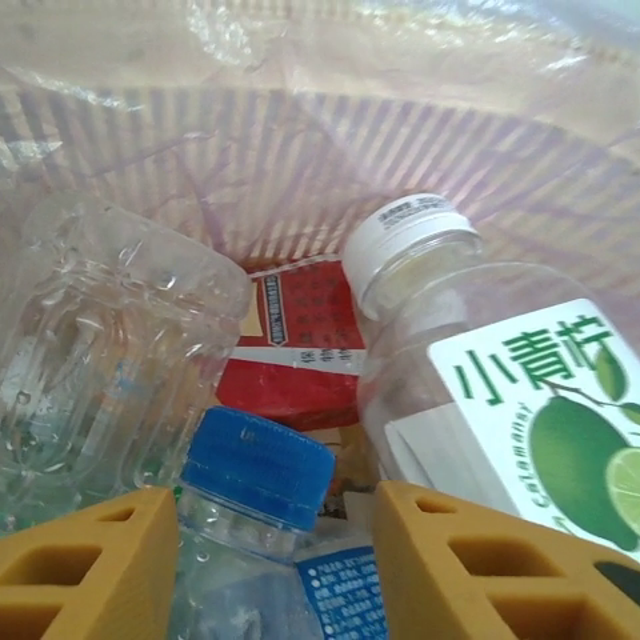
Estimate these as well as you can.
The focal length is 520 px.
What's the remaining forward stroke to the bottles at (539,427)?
approximately 2.2cm
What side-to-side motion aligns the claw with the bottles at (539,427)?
right 5.9cm
